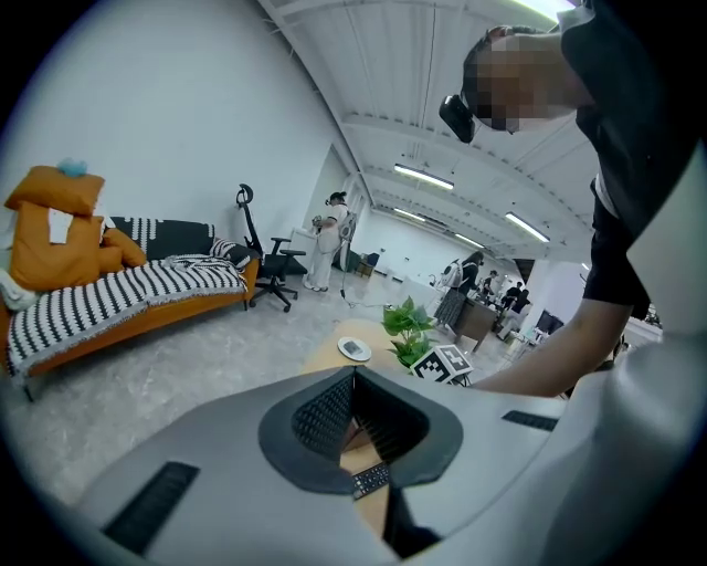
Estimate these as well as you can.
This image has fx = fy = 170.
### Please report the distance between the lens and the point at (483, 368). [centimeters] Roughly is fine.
The range from the camera to the point at (483, 368) is 185 cm.

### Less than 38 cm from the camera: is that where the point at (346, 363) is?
no

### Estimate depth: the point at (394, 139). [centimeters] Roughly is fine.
The estimated depth of the point at (394, 139) from the camera is 231 cm.

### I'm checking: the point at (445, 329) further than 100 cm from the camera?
yes

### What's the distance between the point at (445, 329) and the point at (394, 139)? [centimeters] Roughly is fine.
Going straight from the point at (445, 329) to the point at (394, 139) covers 357 cm.

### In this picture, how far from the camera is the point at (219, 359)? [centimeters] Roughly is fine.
The distance from the camera to the point at (219, 359) is 81 cm.

